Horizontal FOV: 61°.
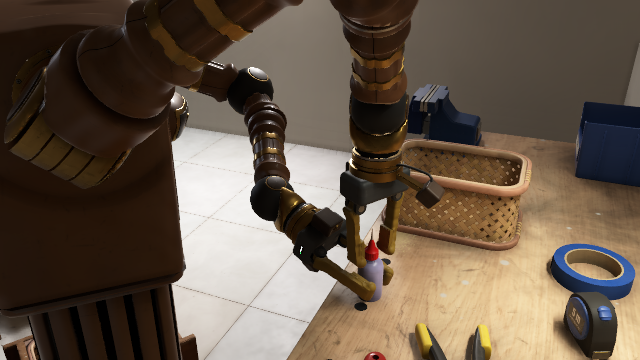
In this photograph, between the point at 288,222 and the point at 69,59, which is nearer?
the point at 69,59

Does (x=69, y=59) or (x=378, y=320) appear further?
(x=378, y=320)

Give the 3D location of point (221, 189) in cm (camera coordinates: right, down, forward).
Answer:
(-52.3, 5.0, 286.0)

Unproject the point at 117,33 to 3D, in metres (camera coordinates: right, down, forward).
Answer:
(-0.169, -0.122, 0.450)

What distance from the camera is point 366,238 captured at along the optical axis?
93.1 cm

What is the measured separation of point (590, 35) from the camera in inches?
99.77

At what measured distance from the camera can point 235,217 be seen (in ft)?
8.508

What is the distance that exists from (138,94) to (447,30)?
255.2 cm

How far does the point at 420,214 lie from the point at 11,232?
61.0 cm

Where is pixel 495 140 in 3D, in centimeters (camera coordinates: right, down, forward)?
(43.4, -9.8, 133.2)

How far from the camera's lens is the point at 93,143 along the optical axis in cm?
48.0

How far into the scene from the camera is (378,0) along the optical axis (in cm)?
43.5

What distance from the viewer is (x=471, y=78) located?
282.9cm

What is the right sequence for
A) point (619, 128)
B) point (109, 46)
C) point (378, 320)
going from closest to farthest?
point (109, 46)
point (378, 320)
point (619, 128)

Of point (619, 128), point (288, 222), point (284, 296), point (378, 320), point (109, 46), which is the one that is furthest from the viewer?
point (284, 296)

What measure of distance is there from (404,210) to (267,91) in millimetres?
347

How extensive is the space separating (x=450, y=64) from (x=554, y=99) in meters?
0.548

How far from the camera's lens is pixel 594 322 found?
0.658 m

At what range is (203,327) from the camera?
1900mm

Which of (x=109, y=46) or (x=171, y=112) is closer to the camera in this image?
(x=109, y=46)

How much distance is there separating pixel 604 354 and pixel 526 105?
2.303 metres

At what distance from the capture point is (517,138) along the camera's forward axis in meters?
1.343

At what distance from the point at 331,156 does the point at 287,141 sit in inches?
13.96
